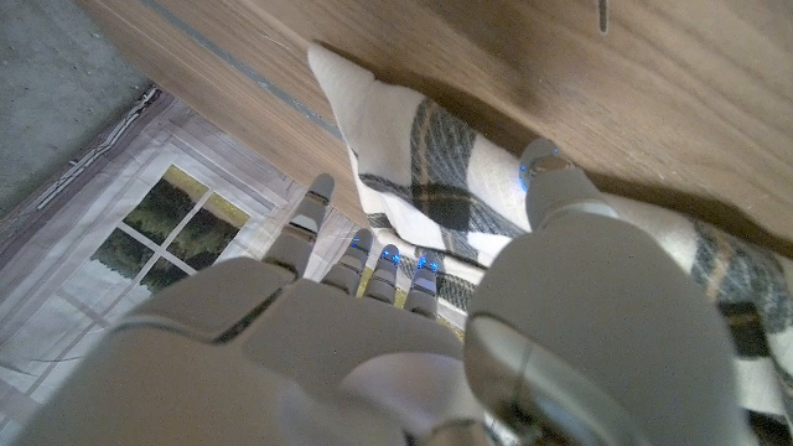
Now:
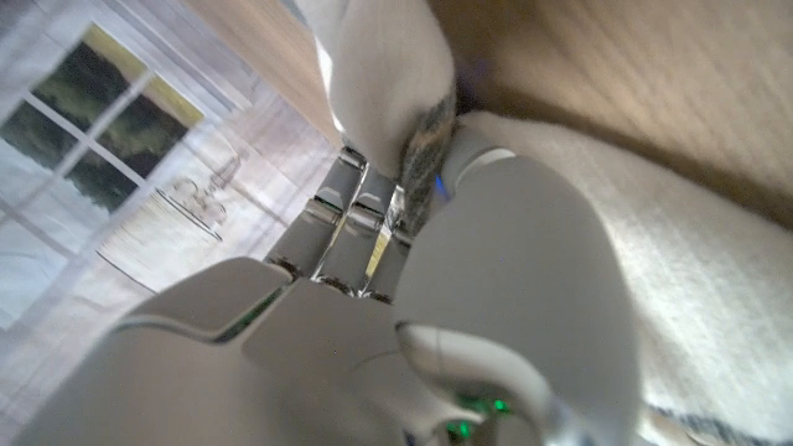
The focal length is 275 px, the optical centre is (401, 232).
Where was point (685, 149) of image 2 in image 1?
[578, 162]
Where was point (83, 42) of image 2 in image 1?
[163, 178]
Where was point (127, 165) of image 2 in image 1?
[188, 265]
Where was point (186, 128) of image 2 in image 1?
[237, 228]
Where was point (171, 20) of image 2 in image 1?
[226, 152]
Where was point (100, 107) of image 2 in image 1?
[173, 223]
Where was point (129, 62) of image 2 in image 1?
[195, 187]
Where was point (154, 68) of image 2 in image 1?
[213, 188]
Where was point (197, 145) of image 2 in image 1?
[245, 240]
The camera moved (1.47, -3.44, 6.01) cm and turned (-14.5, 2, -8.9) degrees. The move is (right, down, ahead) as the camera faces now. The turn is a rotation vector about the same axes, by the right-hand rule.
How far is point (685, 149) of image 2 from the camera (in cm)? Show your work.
Same point in image 1: (578, 162)
Lens distortion: small
With the camera's turn undone = (578, 162) rotated by (14.5, -2, 8.9) degrees = (594, 115)
Parallax in x = 594 - 685 = -91 px
Pixels from centre = 594 - 401 = 193 px
Depth = (focal length * move right - pixels from centre * move ahead) / parallax = (275 * 1.47 - 193 * 6.01) / (-91) = (404.25 - 1159.93) / (-91) = -755.68 / (-91) = 8.3 cm
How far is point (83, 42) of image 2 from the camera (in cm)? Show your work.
Same point in image 1: (163, 178)
Lens distortion: small, but non-square pixels can throw off triangulation
Depth by eye ≈ 37.3 cm
